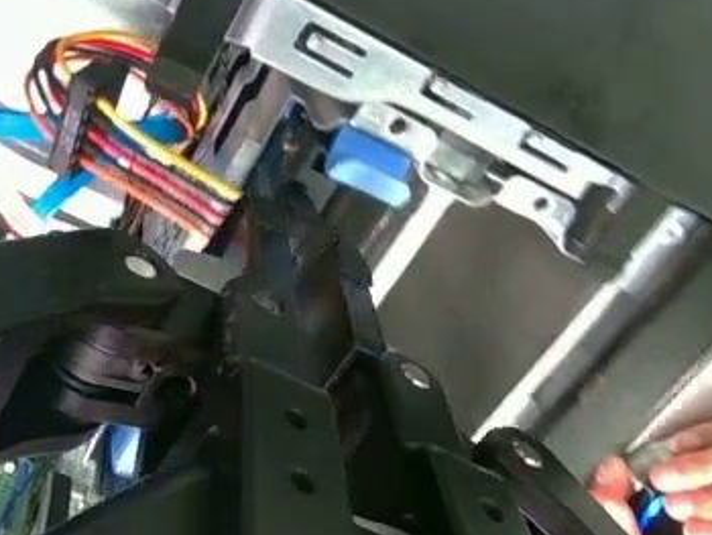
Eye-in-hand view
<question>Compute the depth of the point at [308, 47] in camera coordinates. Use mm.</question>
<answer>about 138 mm</answer>
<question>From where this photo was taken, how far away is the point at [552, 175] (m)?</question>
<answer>about 0.159 m</answer>
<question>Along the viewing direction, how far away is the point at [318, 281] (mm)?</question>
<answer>about 150 mm</answer>
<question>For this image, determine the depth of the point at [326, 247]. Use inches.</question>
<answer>about 6.2 in</answer>
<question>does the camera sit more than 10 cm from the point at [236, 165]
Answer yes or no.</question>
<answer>yes</answer>
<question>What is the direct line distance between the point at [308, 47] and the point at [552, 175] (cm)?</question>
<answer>about 5.3 cm</answer>
